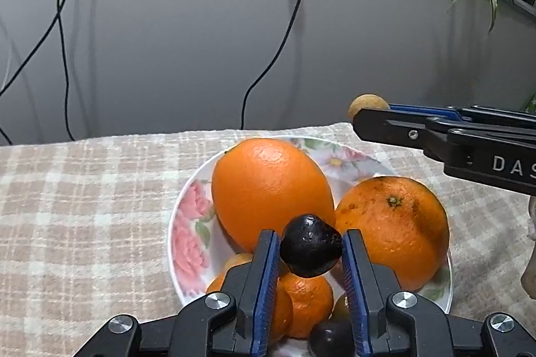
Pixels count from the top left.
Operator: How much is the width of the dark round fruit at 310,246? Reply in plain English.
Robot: About 2.4 centimeters, judging by the image.
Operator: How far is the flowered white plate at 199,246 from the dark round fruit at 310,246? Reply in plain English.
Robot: roughly 8.3 centimeters
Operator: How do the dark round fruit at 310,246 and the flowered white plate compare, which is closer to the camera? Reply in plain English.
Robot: The dark round fruit.
